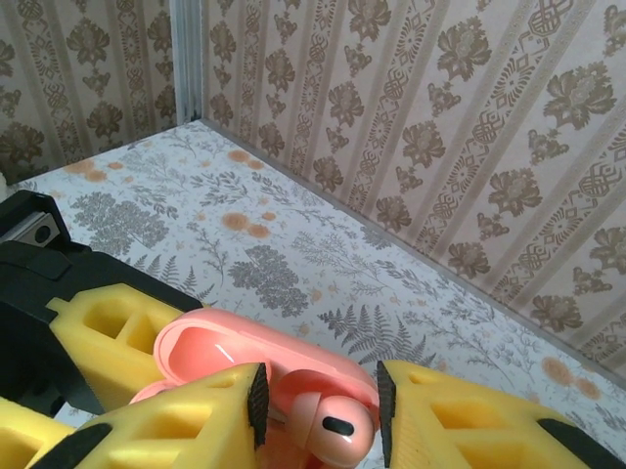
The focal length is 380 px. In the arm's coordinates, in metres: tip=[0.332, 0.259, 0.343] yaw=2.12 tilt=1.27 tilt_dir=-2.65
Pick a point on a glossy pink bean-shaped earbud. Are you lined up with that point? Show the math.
Glossy pink bean-shaped earbud: pixel (323, 423)
Going straight down, the gripper lands at: (320, 379)
Offset right in the image ~ 0.003 m
Offset up in the image ~ -0.007 m
Image right, in the arm's axes = (cos(yaw), sin(yaw)) = (cos(2.12), sin(2.12)) = (-0.522, 0.853)
Image up, in the arm's axes = (-sin(yaw), cos(yaw)) = (-0.853, -0.522)
Move = offset right * image right + offset up * image up = 0.003 * (-0.522, 0.853) + (-0.007) * (-0.853, -0.522) = (0.004, 0.006) m
Target = tip + move = (0.332, 0.259) + (0.004, 0.006) = (0.336, 0.265) m
Distance to move = sqrt(0.004**2 + 0.006**2) = 0.007 m
Lined up (within 0.02 m)? 0.007 < 0.02, so yes
